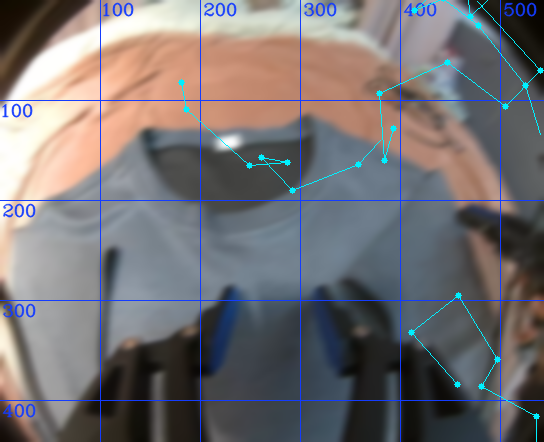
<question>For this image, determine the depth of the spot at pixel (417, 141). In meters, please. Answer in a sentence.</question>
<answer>In this image, the depth of the spot at pixel (417, 141) is roughly 0.248 m.</answer>
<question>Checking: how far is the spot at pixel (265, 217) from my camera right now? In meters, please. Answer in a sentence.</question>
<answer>In this image, the depth of the spot at pixel (265, 217) is roughly 0.151 m.</answer>
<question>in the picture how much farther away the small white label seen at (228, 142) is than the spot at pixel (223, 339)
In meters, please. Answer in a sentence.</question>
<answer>The depth of the small white label seen at (228, 142) exceeds that of the spot at pixel (223, 339) by 0.095 m.</answer>
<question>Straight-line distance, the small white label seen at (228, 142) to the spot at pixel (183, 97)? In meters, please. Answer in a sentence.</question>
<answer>As the crow flies, the small white label seen at (228, 142) to the spot at pixel (183, 97) is 0.124 m.</answer>
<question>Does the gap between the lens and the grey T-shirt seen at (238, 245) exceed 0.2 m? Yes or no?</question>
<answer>no</answer>
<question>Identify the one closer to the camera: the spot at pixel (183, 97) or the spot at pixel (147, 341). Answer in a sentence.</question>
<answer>Of the spot at pixel (183, 97) and the spot at pixel (147, 341), the shallower in depth is the spot at pixel (147, 341).</answer>
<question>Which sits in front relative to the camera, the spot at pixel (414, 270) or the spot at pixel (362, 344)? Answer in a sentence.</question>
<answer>Measured from the camera, the closer of the spot at pixel (414, 270) and the spot at pixel (362, 344) is the spot at pixel (362, 344).</answer>
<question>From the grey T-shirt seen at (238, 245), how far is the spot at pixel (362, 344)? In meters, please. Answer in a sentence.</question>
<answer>The vector from the grey T-shirt seen at (238, 245) to the spot at pixel (362, 344) has a length of 0.098 m.</answer>
